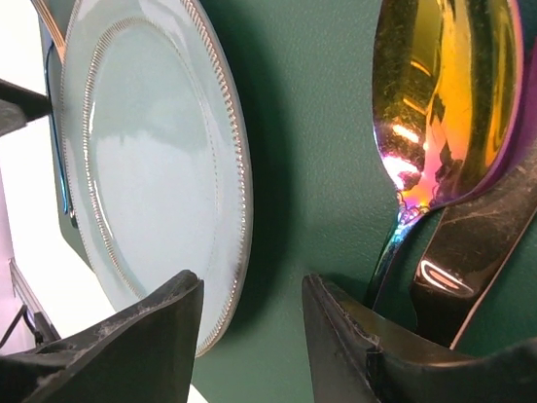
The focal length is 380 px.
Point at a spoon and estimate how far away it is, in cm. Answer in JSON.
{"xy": [447, 55], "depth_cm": 8.8}
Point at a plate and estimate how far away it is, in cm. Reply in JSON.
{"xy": [156, 143], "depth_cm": 21.5}
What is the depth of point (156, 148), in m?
0.217
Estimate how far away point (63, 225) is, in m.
0.414
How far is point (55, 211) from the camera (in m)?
0.427
